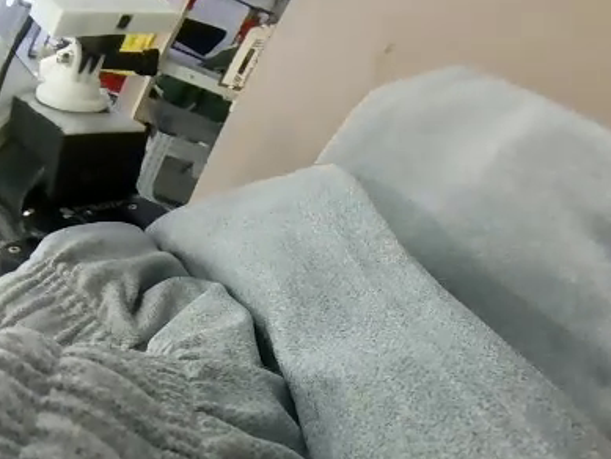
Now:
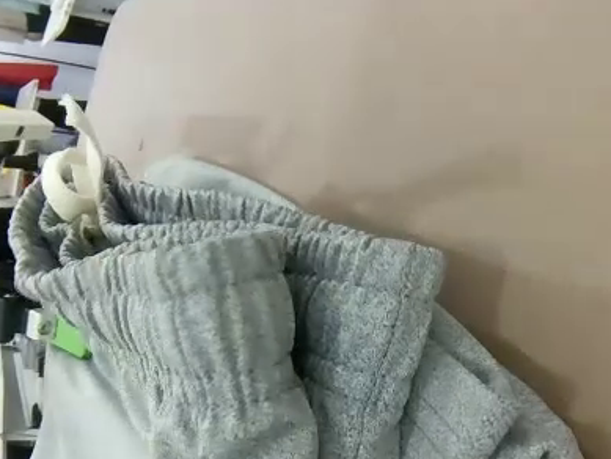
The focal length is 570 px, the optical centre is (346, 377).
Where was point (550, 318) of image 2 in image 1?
out of view
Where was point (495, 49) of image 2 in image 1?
out of view
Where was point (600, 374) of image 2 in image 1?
out of view
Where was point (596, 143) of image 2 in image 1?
out of view
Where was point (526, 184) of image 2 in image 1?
out of view
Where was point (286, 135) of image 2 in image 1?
out of view
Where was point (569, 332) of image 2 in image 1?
out of view
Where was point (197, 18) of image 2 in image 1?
out of view
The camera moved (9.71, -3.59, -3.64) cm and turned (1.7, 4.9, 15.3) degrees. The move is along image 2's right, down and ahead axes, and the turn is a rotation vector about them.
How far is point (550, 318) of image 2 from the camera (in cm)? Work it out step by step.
In image 1: out of view, so can't triangulate
Depth by eye ≈ 13.4 cm
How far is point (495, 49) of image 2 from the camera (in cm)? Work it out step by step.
In image 1: out of view, so can't triangulate
Depth by eye ≈ 14.3 cm
